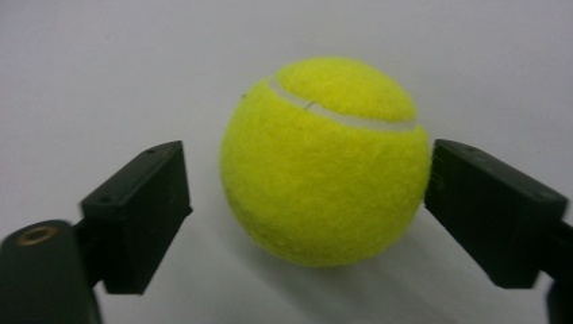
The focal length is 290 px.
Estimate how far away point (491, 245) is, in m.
0.072
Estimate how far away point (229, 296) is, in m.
0.117
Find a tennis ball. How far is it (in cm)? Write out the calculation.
Position in the image: (325, 159)
Opposite edges: (325, 57), (325, 265)
Span in the image = 265 - 57 = 208 px
Actual span ≈ 5.7 cm
Depth = focal length * actual span / span in the image = 290 * 5.7 / 208 = 7.9 cm
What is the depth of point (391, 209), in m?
0.075
